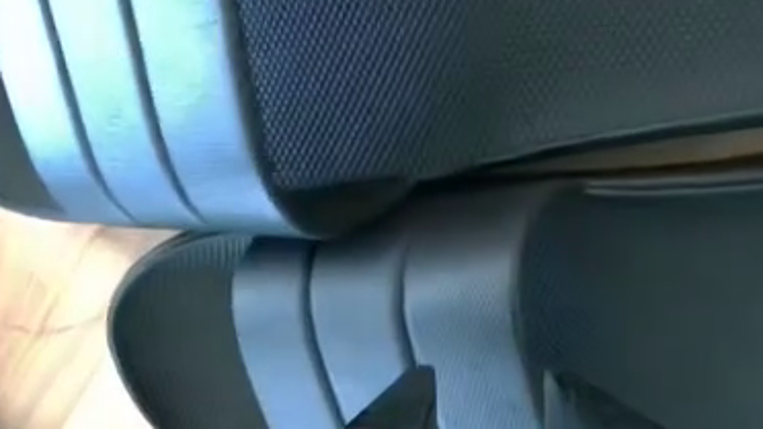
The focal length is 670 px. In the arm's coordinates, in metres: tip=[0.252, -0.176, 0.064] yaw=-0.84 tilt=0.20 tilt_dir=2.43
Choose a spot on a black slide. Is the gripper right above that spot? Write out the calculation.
Black slide: pixel (396, 323)
Where the gripper would land: (512, 351)
Error right in the picture ≈ -0.024 m
Error up in the picture ≈ 0.002 m
Picture right, in the arm's axes = (cos(yaw), sin(yaw)) = (cos(-0.84), sin(-0.84)) = (0.667, -0.745)
Picture up, in the arm's axes = (-sin(yaw), cos(yaw)) = (0.745, 0.667)
Move = error right · picture right + error up · picture up = -0.024 · (0.667, -0.745) + 0.002 · (0.745, 0.667) = (-0.015, 0.019) m
Target = tip + move = (0.252, -0.176) + (-0.015, 0.019) = (0.237, -0.157) m
Length of the move = √((-0.015)² + 0.019²) = 0.024 m
Lined up (within 0.02 m)? 0.024 ≥ 0.02, so no
